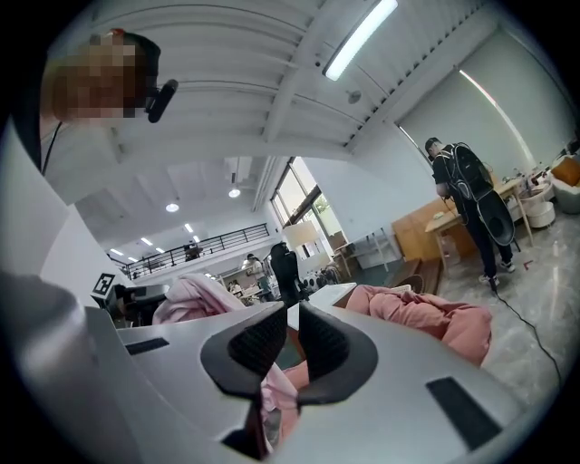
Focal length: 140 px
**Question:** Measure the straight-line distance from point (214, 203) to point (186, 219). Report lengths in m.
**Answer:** 1.642 meters

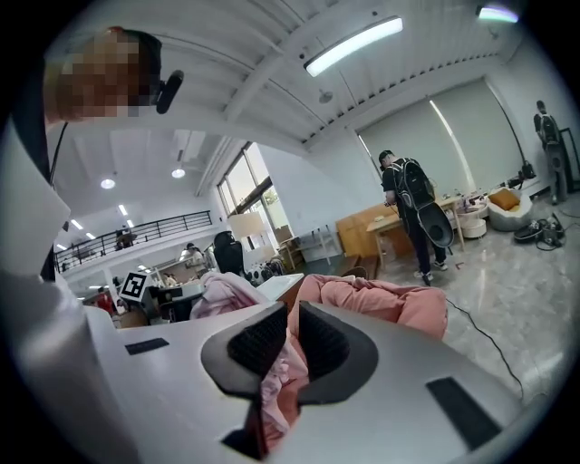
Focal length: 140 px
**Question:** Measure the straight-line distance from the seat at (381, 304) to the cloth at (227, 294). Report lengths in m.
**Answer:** 0.423 meters

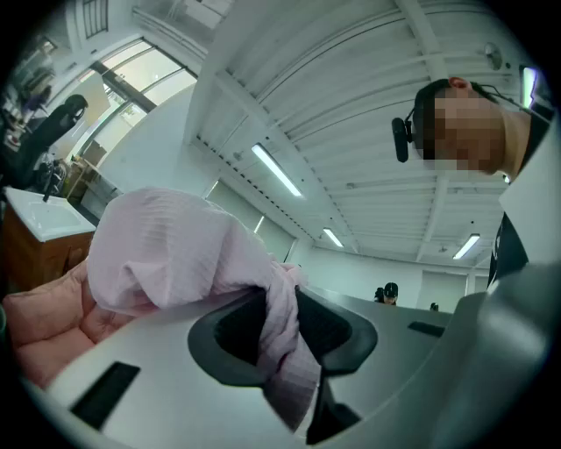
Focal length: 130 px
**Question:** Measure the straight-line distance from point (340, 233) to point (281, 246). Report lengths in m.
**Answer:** 2.154 meters

